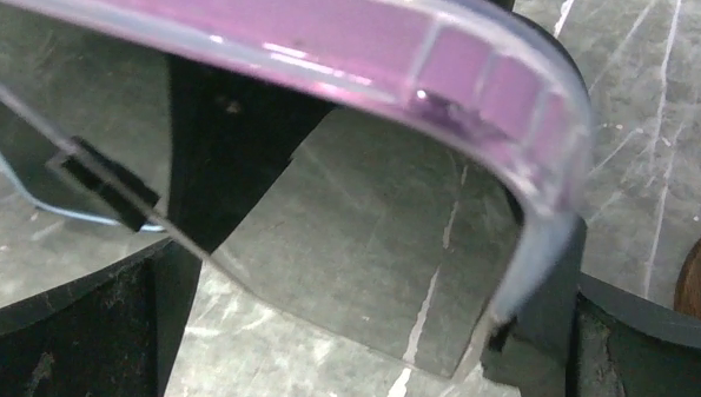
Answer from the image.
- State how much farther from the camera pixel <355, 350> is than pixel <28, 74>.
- 16.2 cm.
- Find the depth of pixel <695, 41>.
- 23.0 cm.
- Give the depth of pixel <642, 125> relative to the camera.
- 22.6 cm.
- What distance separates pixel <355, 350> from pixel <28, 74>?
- 18.6 cm.
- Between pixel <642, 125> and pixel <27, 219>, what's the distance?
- 30.1 cm.
